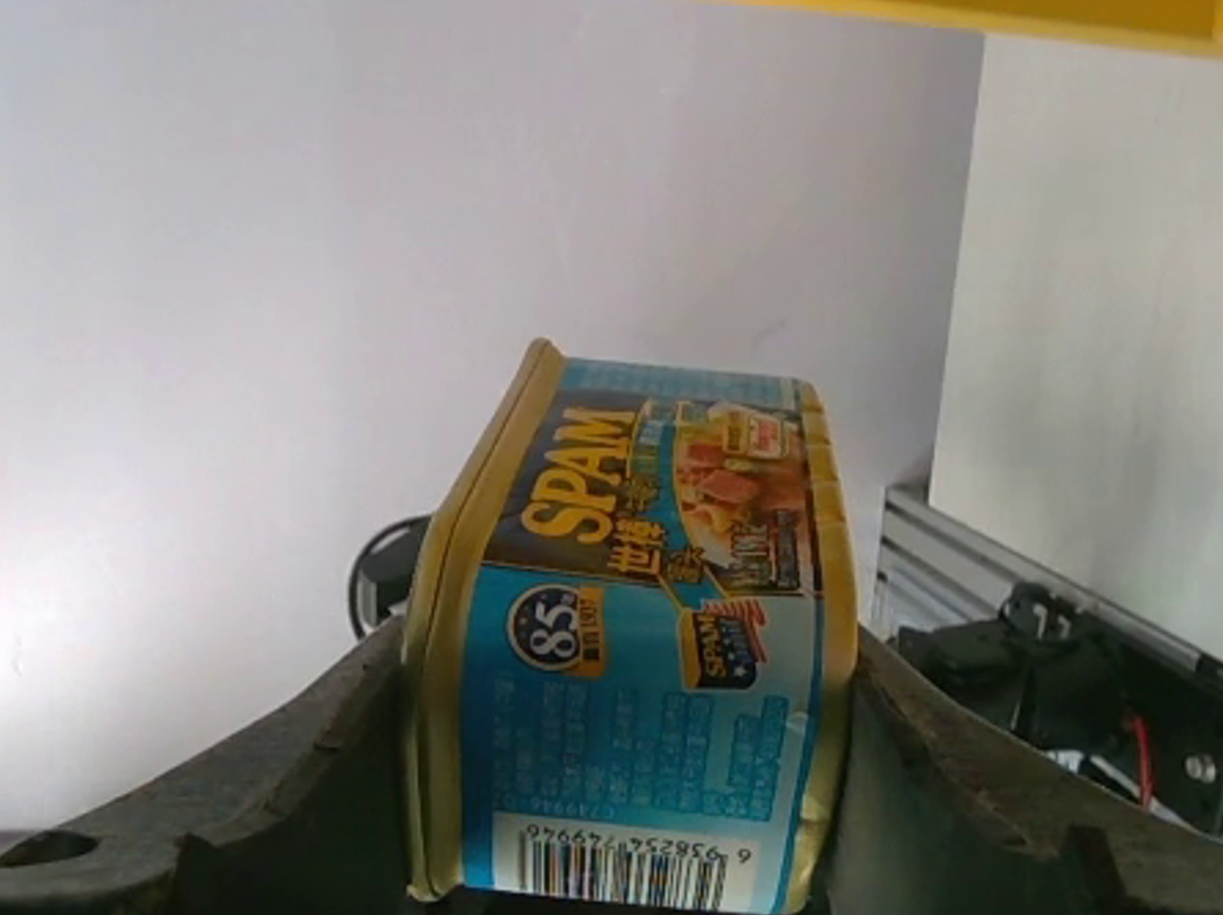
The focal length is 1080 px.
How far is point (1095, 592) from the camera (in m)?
0.62
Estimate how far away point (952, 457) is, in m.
0.79
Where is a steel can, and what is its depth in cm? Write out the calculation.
Location: (636, 614)
Edge pixels: (411, 616), (856, 637)
Size in pixels = sqrt((856 - 411)^2 + (637 - 616)^2) = 445 px
Actual size: about 5.1 cm
Depth = focal length * actual size / size in pixels = 1080 * 5.1 / 445 = 12.4 cm
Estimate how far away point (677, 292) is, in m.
0.80
